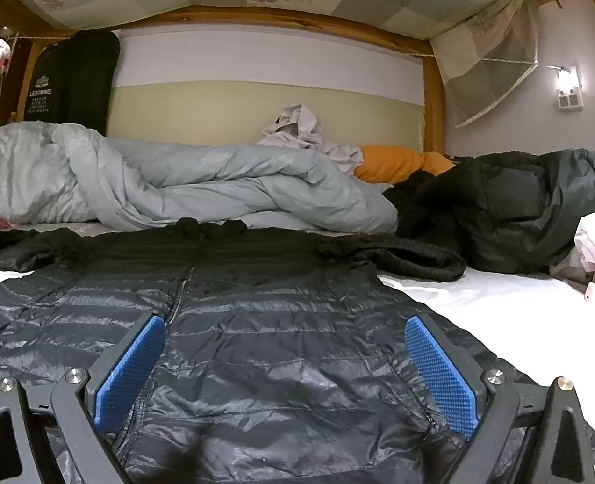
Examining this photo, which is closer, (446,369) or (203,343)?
(446,369)

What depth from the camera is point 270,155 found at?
0.769m

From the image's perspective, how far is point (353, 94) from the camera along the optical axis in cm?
113.4

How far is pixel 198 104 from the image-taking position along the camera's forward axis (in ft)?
3.355

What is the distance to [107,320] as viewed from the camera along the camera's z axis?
22.6cm

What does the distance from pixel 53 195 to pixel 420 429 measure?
3.045 ft

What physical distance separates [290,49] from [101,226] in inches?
40.23

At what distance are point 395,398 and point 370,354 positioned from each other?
5.3 centimetres

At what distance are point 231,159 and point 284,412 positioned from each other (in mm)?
710

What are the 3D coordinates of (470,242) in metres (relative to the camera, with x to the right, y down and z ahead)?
(0.336, 0.003, 0.485)

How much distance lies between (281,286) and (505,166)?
65.2 centimetres

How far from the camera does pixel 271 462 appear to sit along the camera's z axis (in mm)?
117

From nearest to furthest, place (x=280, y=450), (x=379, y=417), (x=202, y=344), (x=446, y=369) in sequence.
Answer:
(x=446, y=369), (x=280, y=450), (x=379, y=417), (x=202, y=344)

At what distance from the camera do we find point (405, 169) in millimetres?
1013

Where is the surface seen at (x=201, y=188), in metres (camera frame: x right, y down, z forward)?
(-0.262, -0.144, 0.743)

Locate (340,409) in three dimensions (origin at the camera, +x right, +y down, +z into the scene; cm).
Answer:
(2.8, 10.7, 15.9)

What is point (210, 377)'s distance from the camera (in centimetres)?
17.9

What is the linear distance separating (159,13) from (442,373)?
136.9 centimetres

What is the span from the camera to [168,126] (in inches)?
39.98

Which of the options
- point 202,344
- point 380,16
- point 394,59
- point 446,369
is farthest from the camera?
point 394,59

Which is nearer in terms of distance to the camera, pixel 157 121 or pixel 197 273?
pixel 197 273

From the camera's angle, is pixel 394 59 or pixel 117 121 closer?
pixel 117 121

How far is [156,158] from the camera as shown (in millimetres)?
766
